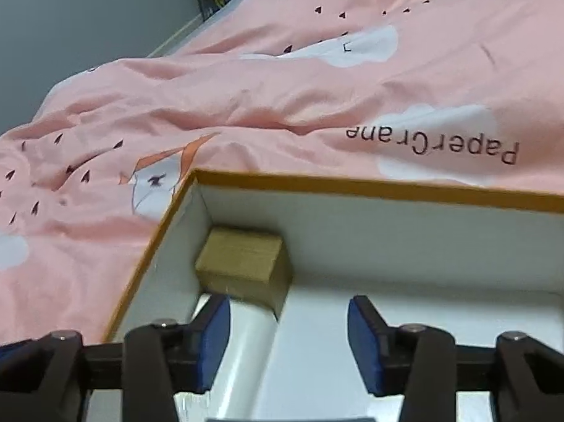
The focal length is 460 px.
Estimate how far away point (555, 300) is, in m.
0.326
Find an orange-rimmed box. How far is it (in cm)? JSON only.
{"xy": [422, 190], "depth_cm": 28.7}
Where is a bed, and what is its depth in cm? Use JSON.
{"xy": [236, 102], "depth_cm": 48.5}
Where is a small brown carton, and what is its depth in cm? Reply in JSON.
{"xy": [244, 258], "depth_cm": 33.7}
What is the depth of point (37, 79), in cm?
132.1
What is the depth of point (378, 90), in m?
0.487
